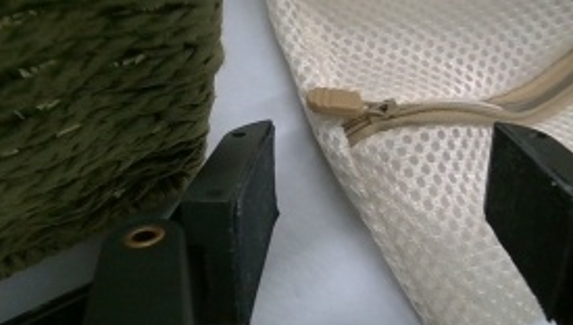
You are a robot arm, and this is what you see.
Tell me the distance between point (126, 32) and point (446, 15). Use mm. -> 127 millimetres
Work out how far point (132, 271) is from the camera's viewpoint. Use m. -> 0.065 metres
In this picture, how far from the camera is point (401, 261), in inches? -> 5.3 inches
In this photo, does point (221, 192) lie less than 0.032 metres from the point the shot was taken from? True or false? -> false
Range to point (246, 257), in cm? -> 7.9 centimetres
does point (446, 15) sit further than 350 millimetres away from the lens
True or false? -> false
